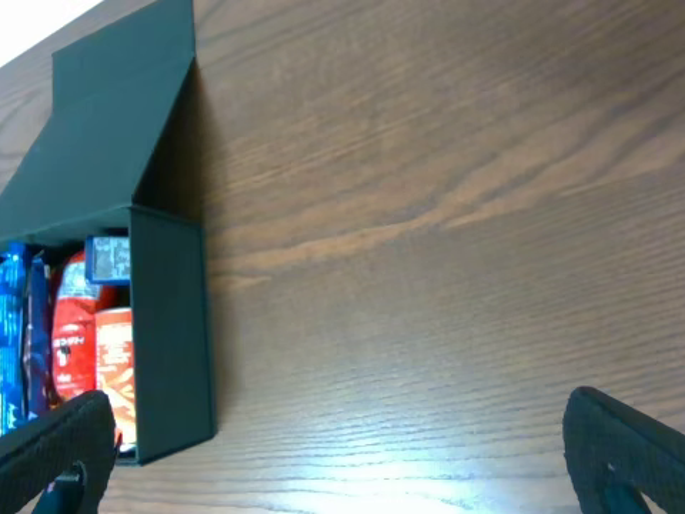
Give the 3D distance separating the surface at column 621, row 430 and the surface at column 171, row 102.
404 mm
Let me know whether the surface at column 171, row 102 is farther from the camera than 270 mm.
Yep
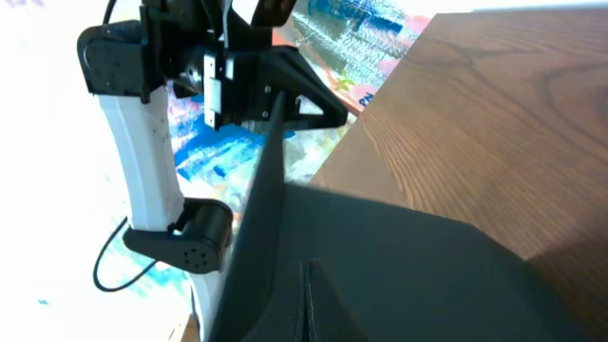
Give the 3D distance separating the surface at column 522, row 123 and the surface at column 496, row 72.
138 mm
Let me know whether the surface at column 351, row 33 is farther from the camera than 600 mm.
Yep
